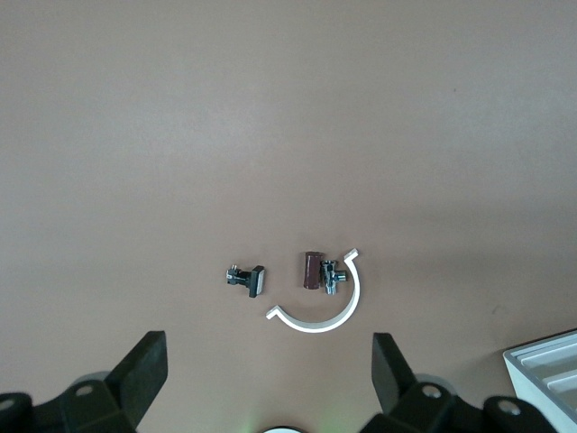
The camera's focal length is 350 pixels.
- Given the spot at <177, 382> and the spot at <556, 173>, return the one closer to the camera.
(a) the spot at <556, 173>
(b) the spot at <177, 382>
- a
- If I'm looking through this camera, how far away is the spot at <127, 254>?
(a) 119.8 cm
(b) 64.3 cm
- b
- Tell me the distance between the spot at <155, 290> and the spot at <251, 257>.
(a) 9.6 cm
(b) 19.5 cm
(c) 39.6 cm
- b
- Given 50 cm, is the spot at <155, 290> nearer the camera than that?
(a) No
(b) Yes
- a
- distance camera the spot at <161, 189>
(a) 36.4 cm
(b) 21.4 cm
(c) 12.6 cm
(d) 61.8 cm
- d
- Judging from the image, how far is the spot at <556, 173> from the spot at <249, 42>?
(a) 54.6 cm
(b) 11.8 cm
(c) 25.4 cm
- a
- How far is the spot at <127, 254> located from the spot at <177, 382>?
(a) 14.7 cm
(b) 26.9 cm
- b
- 28 cm — is the spot at <251, 257> closer than that to the camera?
(a) No
(b) Yes
- a
